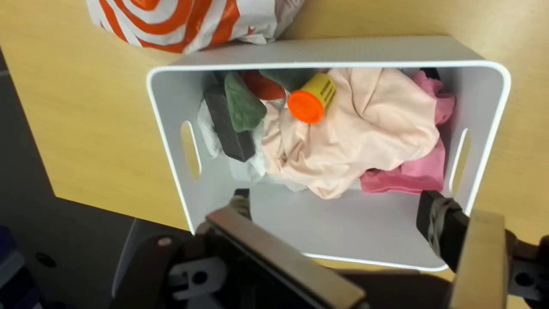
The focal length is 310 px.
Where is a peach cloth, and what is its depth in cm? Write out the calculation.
Position in the image: (374, 132)
Opposite edges: (266, 166), (423, 91)
Size in the image = √((423 - 266)² + (166 - 91)²) = 174 px
True size ≈ 24.1 cm
Distance from the camera = focal length · true size / size in the image = 310 · 24.1 / 174 = 42.9 cm
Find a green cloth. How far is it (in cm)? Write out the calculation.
Position in the image: (246, 107)
Opposite edges: (240, 77), (251, 129)
Size in the image = √((251 - 240)² + (129 - 77)²) = 53 px
True size ≈ 6.7 cm
Distance from the camera = focal length · true size / size in the image = 310 · 6.7 / 53 = 39.2 cm
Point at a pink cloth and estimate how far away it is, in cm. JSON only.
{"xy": [418, 176], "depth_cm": 45.8}
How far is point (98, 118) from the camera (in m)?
0.622
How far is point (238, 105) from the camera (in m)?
0.406
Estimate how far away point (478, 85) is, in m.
0.340
